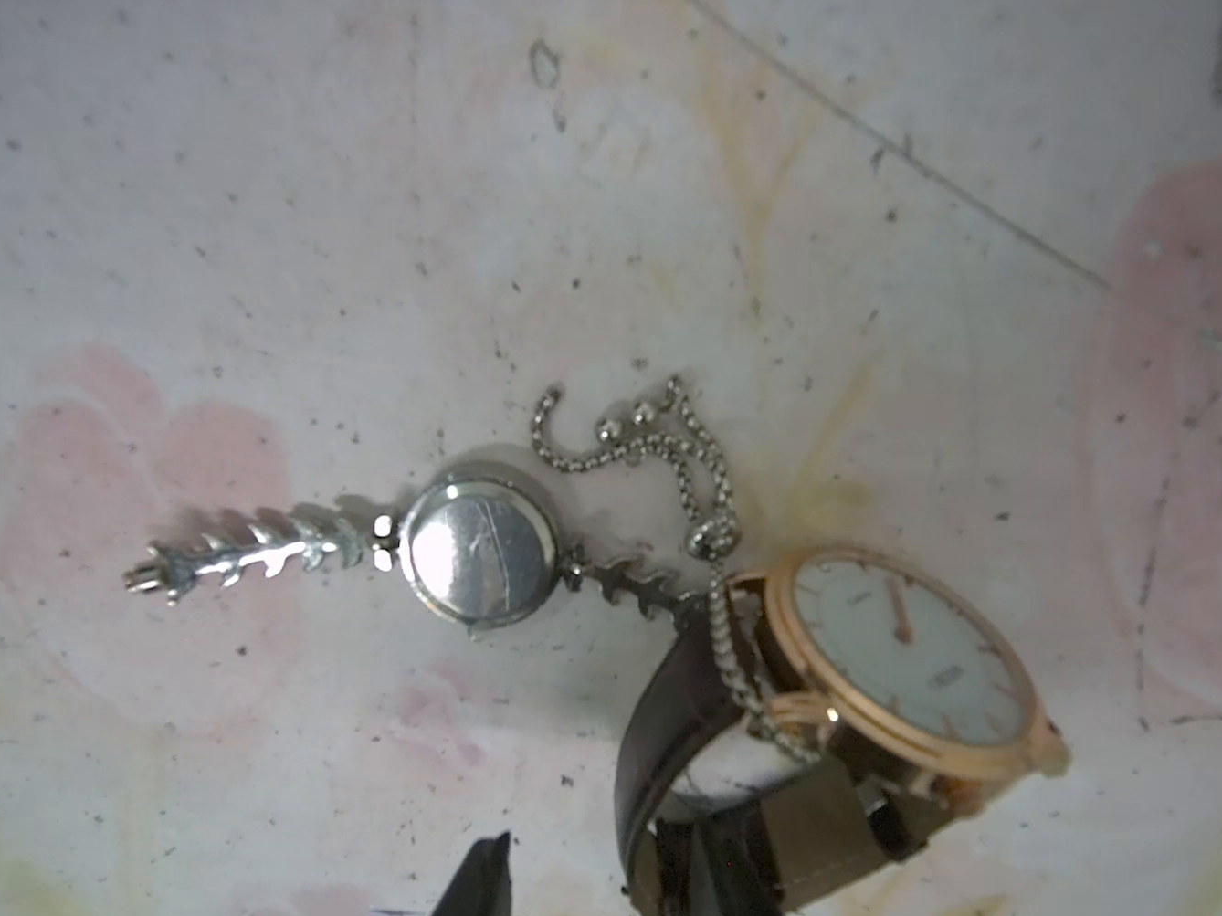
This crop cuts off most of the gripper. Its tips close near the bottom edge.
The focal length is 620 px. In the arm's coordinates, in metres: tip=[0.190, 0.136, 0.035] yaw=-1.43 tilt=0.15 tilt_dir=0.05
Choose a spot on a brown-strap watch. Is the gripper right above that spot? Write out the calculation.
Brown-strap watch: pixel (899, 694)
Going straight down, the gripper lands at: (596, 757)
Offset right in the image ≈ 0.038 m
Offset up in the image ≈ 0.034 m
Image right, in the arm's axes = (cos(yaw), sin(yaw)) = (cos(-1.43), sin(-1.43)) = (0.140, -0.990)
Image up, in the arm's axes = (-sin(yaw), cos(yaw)) = (0.990, 0.140)
Move = offset right × image right + offset up × image up = 0.038 × (0.140, -0.990) + 0.034 × (0.990, 0.140) = (0.039, -0.033) m
Target = tip + move = (0.190, 0.136) + (0.039, -0.033) = (0.229, 0.103) m
Distance to move = √(0.039² + (-0.033)²) = 0.051 m
Lined up (within 0.02 m)? 0.051 ≥ 0.02, so no
